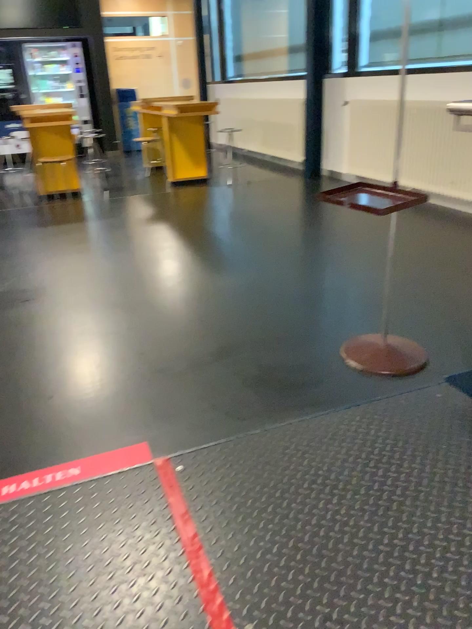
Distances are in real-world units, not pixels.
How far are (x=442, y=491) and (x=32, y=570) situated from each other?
1108 millimetres

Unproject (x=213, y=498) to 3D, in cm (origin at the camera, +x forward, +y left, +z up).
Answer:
(149, 6, -54)

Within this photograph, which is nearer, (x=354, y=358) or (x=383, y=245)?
(x=354, y=358)

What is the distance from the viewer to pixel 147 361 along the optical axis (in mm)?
2248

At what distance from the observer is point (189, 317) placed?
2.65 m

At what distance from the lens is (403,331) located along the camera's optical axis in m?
2.38

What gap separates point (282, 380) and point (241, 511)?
0.70 m

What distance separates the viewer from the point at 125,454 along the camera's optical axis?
1.69m

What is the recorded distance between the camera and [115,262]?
3.53 metres

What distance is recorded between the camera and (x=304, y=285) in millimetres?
2986

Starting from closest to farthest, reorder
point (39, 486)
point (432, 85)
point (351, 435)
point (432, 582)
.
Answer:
point (432, 582)
point (39, 486)
point (351, 435)
point (432, 85)

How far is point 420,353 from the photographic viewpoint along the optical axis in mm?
2172

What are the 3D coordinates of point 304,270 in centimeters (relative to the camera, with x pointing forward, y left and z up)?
(322, -43, 23)

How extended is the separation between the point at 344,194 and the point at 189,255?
5.67 feet

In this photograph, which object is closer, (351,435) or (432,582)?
(432,582)

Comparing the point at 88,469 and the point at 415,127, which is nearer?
the point at 88,469

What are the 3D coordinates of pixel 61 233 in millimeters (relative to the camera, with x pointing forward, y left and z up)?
(4352, 1445, 618)

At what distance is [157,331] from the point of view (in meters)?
2.51

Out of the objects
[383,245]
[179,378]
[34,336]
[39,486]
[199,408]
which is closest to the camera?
[39,486]

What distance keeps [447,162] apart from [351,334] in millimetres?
2615

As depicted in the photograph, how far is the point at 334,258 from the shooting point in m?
3.41

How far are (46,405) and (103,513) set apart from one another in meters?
0.65

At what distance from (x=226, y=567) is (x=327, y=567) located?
24cm
